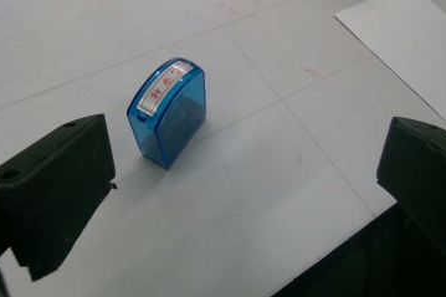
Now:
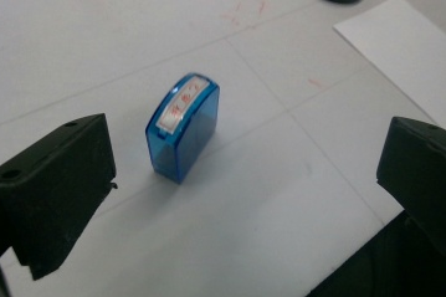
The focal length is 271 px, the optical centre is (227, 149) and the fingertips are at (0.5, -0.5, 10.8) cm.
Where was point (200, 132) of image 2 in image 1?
[187, 117]
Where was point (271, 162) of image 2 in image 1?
[261, 150]
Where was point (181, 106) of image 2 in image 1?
[162, 89]
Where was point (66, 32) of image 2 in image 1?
[65, 21]
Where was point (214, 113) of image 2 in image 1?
[201, 99]
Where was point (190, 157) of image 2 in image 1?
[179, 143]
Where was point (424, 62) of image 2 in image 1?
[429, 52]
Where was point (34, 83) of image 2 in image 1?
[32, 70]
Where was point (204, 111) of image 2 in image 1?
[187, 95]
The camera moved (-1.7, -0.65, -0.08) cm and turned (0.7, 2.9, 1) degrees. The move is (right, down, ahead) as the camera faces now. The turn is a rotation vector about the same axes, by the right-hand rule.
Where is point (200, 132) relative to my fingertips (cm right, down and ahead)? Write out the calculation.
Match in image 1: (187, 117)
Lens distortion: small
Corrected for the turn = (187, 117) rotated by (-0.7, -2.9, -1) degrees = (172, 121)
Disparity in x = 172 − 200 = -28 px
Pixels from centre = 172 − 227 = -55 px
Depth = (focal length × move right − pixels from centre × move ahead) ÷ disparity = (271 × (-1.7) − (-55) × (-0.08)) ÷ (-28) = (-460.7 − 4.4) ÷ (-28) = -465.1 ÷ (-28) = 16.6 cm
Right of the camera = (x − centre x) × depth ÷ focal length = (200 − 227) × 16.6 ÷ 271 = -1.7 cm
Down from the camera = (y − centre y) × depth ÷ focal length = (132 − 149) × 16.6 ÷ 271 = -1.0 cm
Offset = (right, down, depth) − fingertips = (-1.7, -1.0, 16.6) − (0.5, -0.5, 10.8) = (-2.2, -0.5, 5.8) cm
Between the fingers? no
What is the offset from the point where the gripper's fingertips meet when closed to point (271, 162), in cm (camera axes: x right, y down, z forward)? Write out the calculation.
Match in image 1: (261, 150)
Lens distortion: small
Corrected for the turn = (261, 150) rotated by (-0.7, -2.9, -1) degrees = (247, 153)
Disparity in x = 247 − 271 = -24 px
Pixels from centre = 247 − 227 = 20 px
Depth = (focal length × move right − pixels from centre × move ahead) ÷ disparity = (271 × (-1.7) − 20 × (-0.08)) ÷ (-24) = (-460.7 − (-1.6)) ÷ (-24) = -459.1 ÷ (-24) = 19.1 cm
Right of the camera = (x − centre x) × depth ÷ focal length = (271 − 227) × 19.1 ÷ 271 = 3.1 cm
Down from the camera = (y − centre y) × depth ÷ focal length = (162 − 149) × 19.1 ÷ 271 = 0.9 cm
Offset = (right, down, depth) − fingertips = (3.1, 0.9, 19.1) − (0.5, -0.5, 10.8) = (2.6, 1.4, 8.3) cm
Between the fingers? no
